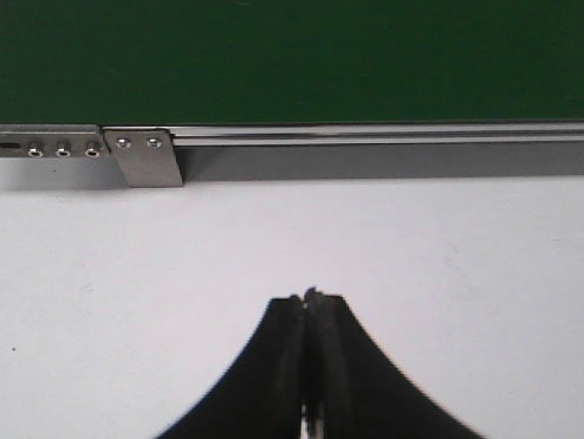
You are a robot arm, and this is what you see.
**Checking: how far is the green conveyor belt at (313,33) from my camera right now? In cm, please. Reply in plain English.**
The range from the camera to the green conveyor belt at (313,33) is 33 cm.

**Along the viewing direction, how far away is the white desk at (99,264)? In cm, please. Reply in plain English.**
The depth of the white desk at (99,264) is 34 cm.

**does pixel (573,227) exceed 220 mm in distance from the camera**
Yes

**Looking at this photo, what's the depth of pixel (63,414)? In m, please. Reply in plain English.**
The estimated depth of pixel (63,414) from the camera is 0.31 m.

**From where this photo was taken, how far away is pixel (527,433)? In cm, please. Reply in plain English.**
Pixel (527,433) lies at roughly 32 cm from the camera.

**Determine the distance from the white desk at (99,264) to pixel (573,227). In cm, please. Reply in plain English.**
The vector from the white desk at (99,264) to pixel (573,227) has a length of 29 cm.

